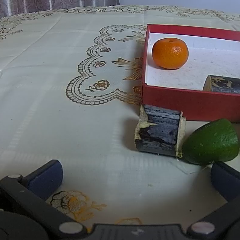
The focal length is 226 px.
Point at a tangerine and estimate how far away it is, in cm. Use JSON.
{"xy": [170, 52], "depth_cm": 25.5}
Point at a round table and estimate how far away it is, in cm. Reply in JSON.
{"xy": [7, 86], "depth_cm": 24.4}
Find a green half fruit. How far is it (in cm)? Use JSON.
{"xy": [211, 142], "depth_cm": 14.7}
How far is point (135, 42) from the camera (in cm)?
35.5
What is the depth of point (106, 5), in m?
1.25
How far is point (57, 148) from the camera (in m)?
0.17
